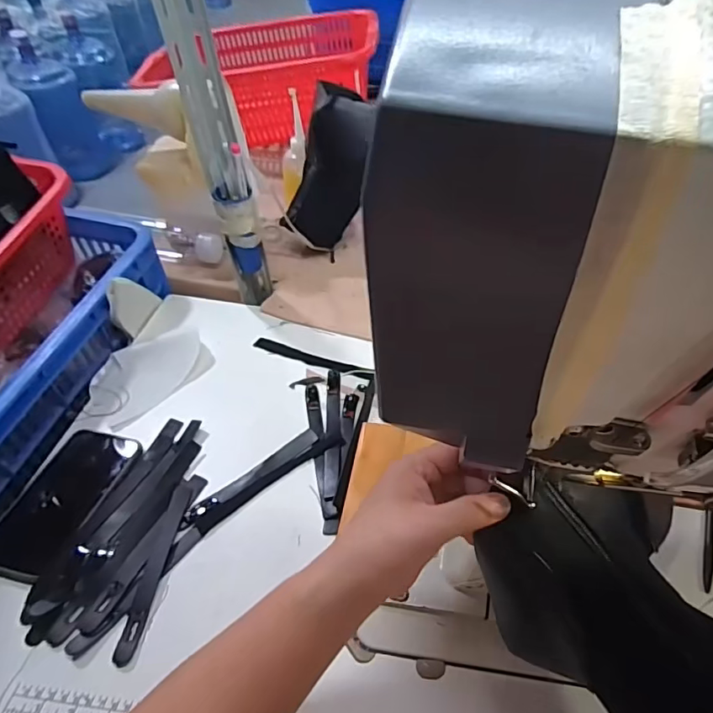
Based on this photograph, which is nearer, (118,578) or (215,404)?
(118,578)

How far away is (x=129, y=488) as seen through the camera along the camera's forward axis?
51.0 centimetres

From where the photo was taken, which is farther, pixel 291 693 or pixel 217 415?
pixel 217 415

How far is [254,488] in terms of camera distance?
0.52 m

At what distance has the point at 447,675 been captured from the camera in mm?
371

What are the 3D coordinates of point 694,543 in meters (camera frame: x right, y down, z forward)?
(0.328, 0.181, 0.420)

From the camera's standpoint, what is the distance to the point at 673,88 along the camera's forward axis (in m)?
0.10

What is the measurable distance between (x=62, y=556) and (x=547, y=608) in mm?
415

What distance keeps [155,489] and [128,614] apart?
4.65 inches

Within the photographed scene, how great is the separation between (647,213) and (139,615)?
47.8 cm

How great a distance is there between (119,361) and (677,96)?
644 mm

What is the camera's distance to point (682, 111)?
95 millimetres

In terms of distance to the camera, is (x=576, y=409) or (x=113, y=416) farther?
(x=113, y=416)

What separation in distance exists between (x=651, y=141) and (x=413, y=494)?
0.746ft

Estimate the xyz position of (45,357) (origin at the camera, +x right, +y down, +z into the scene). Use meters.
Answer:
(-0.313, 0.013, 0.586)

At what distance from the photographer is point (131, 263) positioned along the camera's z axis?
691 millimetres

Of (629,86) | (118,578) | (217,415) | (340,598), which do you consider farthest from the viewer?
(217,415)

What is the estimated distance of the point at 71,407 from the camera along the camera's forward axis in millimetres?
630

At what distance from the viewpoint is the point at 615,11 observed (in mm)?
106

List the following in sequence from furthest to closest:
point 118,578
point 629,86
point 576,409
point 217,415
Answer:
point 217,415 > point 118,578 > point 576,409 > point 629,86

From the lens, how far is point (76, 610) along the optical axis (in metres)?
0.43

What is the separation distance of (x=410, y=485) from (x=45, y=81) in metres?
2.48

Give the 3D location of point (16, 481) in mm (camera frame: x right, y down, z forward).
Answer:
(-343, 139, 563)
